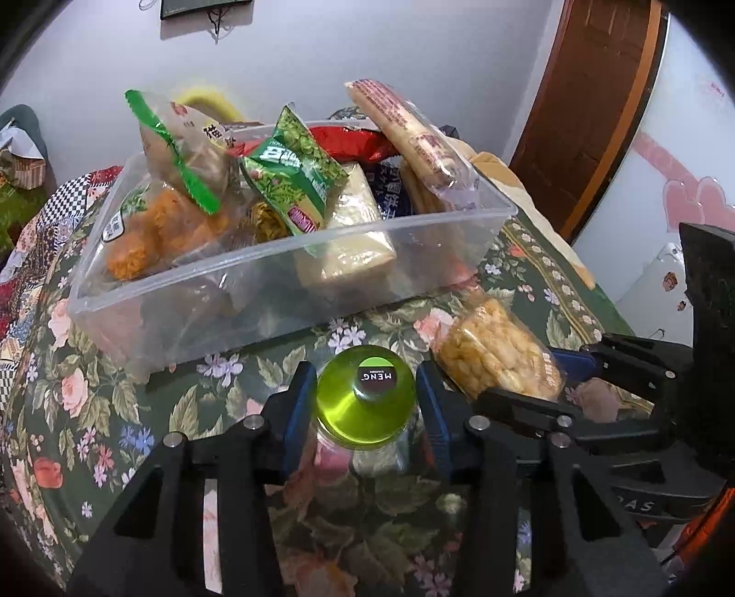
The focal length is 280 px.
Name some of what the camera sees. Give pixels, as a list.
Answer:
- snack-filled clear bin (276, 294)

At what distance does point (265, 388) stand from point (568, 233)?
136.1cm

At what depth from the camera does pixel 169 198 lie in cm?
10.1

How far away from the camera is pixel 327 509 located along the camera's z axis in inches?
3.93

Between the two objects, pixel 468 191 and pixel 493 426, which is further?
pixel 468 191

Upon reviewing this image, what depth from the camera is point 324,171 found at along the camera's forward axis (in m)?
0.137

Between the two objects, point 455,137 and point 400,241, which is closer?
point 400,241

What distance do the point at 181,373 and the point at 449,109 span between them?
1.901 meters

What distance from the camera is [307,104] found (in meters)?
1.147

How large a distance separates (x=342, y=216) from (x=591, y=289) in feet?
0.887

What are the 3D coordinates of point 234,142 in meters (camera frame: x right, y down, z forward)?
(-0.082, -0.095, 0.140)

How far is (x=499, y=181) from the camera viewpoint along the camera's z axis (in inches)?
14.01

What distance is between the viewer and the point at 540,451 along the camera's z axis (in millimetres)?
62

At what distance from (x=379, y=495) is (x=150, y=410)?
0.135 meters

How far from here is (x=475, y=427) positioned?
72 millimetres

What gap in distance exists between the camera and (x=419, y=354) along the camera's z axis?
0.160 m

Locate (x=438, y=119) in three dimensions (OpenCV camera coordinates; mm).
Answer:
(441, -1117, 1484)

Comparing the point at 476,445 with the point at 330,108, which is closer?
the point at 476,445
